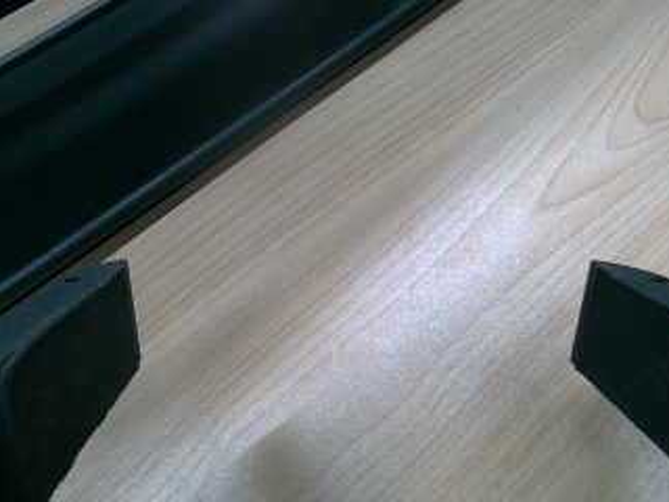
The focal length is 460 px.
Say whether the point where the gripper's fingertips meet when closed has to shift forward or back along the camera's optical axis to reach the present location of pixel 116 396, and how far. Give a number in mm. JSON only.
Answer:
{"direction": "back", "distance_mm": 31}

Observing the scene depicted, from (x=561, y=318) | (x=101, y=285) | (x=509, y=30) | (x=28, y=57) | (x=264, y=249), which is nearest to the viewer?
(x=101, y=285)

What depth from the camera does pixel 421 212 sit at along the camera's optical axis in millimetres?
186

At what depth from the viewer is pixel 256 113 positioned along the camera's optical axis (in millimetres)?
220

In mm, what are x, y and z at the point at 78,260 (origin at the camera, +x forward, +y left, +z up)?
(198, 116, -4)

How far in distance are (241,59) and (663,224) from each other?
0.211 m

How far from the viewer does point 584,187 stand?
17.9cm

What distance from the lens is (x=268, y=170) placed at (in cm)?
21.5

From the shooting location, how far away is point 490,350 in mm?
150

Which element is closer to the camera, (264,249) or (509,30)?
(264,249)

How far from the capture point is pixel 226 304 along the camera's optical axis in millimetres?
178

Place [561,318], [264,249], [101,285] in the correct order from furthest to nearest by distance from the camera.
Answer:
[264,249]
[561,318]
[101,285]

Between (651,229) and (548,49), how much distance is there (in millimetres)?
110

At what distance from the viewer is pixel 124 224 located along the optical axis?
20.3cm

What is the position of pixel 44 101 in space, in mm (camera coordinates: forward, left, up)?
(270, 180, 93)

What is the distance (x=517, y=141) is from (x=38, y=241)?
0.215 m

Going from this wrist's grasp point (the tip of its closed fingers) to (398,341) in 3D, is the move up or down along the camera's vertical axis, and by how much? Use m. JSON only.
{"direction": "down", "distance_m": 0.023}

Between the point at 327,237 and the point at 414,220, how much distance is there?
0.036 m

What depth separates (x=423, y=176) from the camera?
196 millimetres

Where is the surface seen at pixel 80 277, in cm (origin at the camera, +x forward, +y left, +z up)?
(8.2, 4.7, -0.5)

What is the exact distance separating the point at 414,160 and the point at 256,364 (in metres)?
0.111

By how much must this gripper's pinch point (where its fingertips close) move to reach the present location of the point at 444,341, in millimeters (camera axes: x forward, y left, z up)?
(40, -34, -23)

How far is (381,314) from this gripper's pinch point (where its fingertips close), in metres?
0.054

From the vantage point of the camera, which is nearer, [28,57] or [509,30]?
[509,30]

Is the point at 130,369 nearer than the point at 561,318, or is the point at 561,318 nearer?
the point at 130,369

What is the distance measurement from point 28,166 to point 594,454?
0.277 m

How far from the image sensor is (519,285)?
0.161 meters
